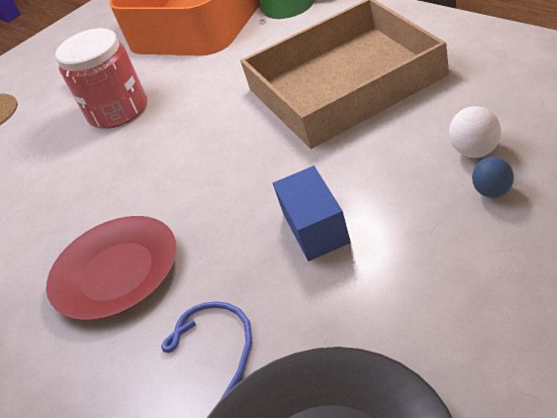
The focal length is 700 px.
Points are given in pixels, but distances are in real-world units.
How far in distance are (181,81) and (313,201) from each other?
0.41m

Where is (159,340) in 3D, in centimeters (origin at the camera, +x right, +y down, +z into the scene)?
(-11.5, 12.8, 70.1)

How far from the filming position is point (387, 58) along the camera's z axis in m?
0.95

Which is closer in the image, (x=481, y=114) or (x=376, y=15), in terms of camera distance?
(x=481, y=114)

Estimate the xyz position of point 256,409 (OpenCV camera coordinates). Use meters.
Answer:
(-0.018, 0.171, 0.604)

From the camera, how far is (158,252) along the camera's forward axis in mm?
777

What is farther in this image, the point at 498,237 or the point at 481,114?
the point at 481,114

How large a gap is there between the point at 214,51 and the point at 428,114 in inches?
14.98

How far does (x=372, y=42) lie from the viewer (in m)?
0.99

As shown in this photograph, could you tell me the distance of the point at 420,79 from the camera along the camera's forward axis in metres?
0.88

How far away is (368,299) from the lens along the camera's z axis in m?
0.67

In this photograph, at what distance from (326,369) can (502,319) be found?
0.536ft

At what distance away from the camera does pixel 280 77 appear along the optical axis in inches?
38.48

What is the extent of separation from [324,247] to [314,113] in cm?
18.6

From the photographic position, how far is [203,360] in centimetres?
67.0

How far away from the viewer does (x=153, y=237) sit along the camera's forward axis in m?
0.80

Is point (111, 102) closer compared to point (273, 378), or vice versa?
point (273, 378)
